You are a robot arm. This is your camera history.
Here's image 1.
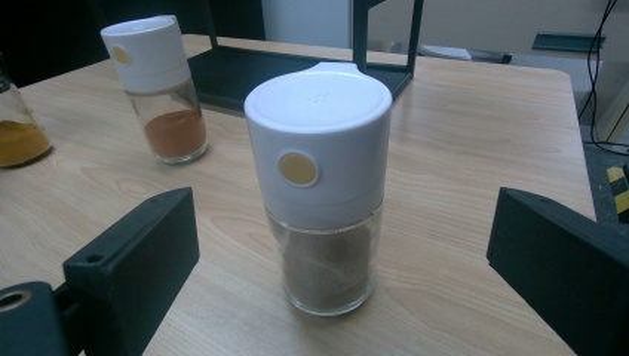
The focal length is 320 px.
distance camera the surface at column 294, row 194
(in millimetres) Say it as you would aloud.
One hundred twenty-seven millimetres.

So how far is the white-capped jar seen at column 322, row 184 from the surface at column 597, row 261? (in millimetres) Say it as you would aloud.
Eighty millimetres.

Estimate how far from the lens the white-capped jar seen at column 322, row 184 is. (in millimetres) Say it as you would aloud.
One hundred twenty-one millimetres.

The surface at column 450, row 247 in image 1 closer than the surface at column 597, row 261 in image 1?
Nope.

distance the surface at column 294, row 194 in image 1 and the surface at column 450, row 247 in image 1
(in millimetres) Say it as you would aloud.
One hundred fifty-nine millimetres.

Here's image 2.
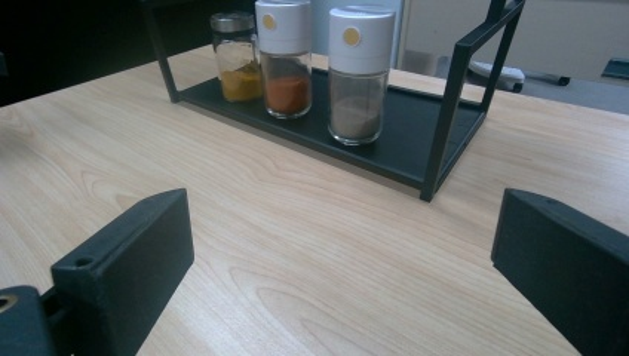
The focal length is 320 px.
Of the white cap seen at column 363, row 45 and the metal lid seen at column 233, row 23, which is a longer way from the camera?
The metal lid.

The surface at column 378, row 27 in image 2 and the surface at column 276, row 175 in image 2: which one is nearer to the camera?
The surface at column 378, row 27 in image 2.

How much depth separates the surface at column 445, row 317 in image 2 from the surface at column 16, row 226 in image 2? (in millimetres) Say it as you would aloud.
Seventy-five millimetres.

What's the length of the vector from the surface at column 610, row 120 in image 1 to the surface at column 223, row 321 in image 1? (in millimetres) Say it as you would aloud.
One thousand seven hundred fifty-nine millimetres.

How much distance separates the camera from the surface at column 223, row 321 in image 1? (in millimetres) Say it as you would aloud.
Two hundred seven millimetres.

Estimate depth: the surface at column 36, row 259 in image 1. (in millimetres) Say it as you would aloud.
Two hundred fifty-seven millimetres.

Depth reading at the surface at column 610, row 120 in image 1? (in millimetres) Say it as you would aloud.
One thousand three hundred forty-four millimetres.

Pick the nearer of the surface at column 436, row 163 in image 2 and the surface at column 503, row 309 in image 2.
The surface at column 503, row 309 in image 2.

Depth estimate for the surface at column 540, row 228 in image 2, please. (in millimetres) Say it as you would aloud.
Seventy-seven millimetres.

